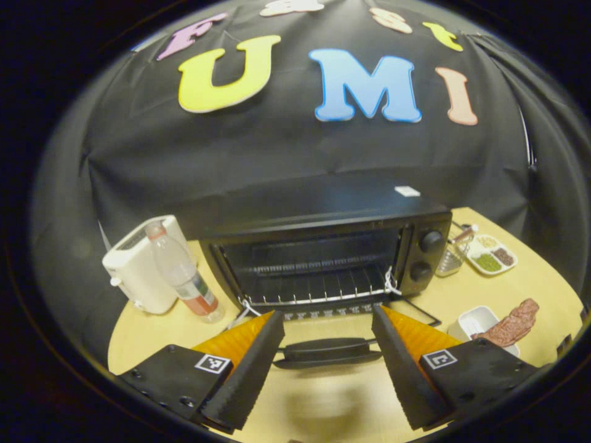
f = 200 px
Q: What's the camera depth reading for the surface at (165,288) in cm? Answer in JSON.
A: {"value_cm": 34.8}
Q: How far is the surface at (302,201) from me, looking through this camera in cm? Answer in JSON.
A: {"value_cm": 30.2}
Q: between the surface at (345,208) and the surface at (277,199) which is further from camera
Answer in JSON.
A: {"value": "surface at (277,199)"}
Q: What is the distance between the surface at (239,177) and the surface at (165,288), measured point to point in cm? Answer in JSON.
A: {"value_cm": 39.6}
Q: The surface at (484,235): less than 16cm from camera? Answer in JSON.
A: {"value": false}
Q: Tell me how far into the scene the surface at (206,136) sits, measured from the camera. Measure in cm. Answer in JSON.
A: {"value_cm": 49.5}
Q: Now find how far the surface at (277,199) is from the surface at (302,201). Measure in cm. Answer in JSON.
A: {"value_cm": 5.2}
